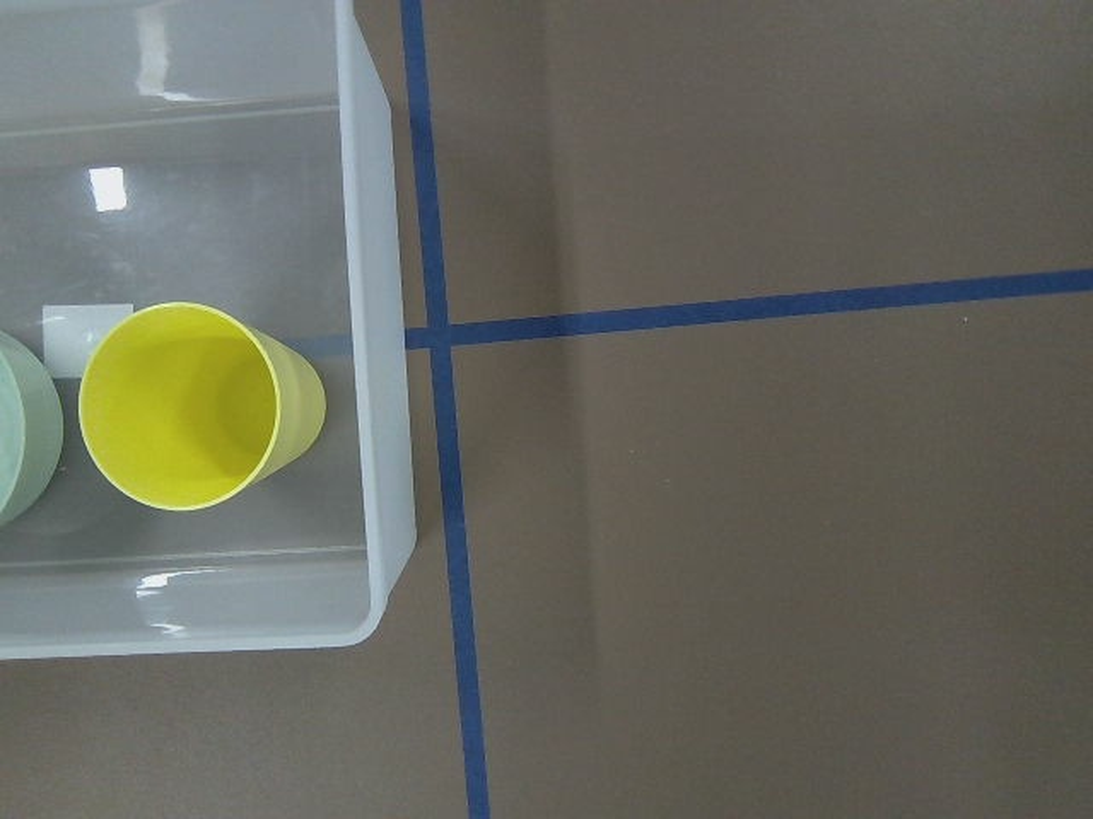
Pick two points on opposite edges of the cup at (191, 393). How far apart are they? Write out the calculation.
True size ~ 8.6 cm
Endpoints: (142, 310), (246, 487)
Apparent size = sqrt((246 - 142)**2 + (487 - 310)**2) = 205 px
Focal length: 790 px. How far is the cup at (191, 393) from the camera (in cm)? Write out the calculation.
Distance = focal length * true size / apparent size = 790 * 8.6 / 205 = 33.1 cm
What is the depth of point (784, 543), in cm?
36.2
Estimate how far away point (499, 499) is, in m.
0.37
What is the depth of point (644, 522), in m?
0.36
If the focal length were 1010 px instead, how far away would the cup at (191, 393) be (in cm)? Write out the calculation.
Distance = focal length * true size / apparent size = 1010 * 8.6 / 205 = 42.4 cm
